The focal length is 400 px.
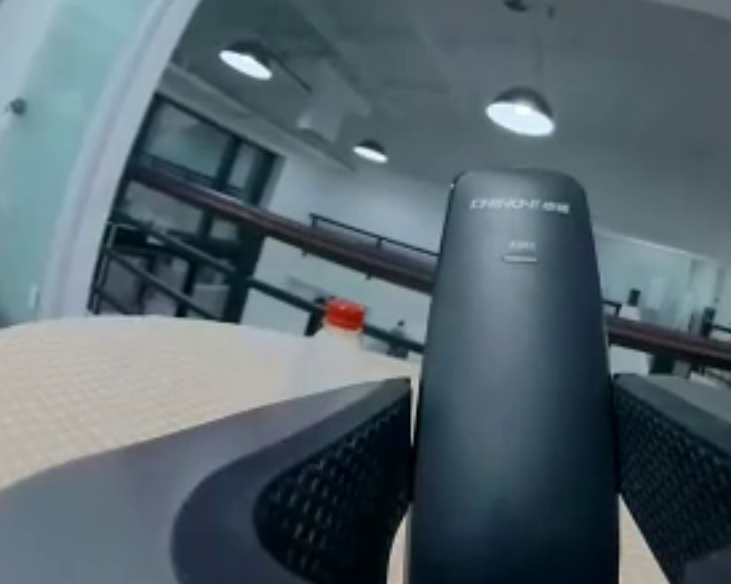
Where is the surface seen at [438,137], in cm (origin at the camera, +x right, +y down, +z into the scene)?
(105.6, -238.1, 589.0)

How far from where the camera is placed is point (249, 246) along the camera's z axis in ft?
4.757

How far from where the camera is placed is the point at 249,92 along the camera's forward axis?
16.049ft

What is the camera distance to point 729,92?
2410mm

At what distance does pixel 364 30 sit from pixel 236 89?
176.8 centimetres

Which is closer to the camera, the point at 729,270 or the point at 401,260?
the point at 401,260

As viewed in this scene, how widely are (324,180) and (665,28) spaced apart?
18.076 feet

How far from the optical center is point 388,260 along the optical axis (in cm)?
119.5

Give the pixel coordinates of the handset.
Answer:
(510, 401)

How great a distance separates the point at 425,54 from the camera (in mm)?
4189

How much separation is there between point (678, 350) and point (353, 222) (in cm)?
590.4

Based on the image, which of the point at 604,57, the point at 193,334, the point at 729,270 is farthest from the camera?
the point at 729,270

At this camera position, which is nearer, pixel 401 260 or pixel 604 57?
pixel 401 260

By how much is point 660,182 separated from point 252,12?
5946 millimetres

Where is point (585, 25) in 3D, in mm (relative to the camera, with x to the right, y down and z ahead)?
(1768, -2249, 2536)

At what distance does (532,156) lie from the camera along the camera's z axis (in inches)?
212.21

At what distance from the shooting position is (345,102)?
15.517ft

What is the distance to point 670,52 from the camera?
2330 mm
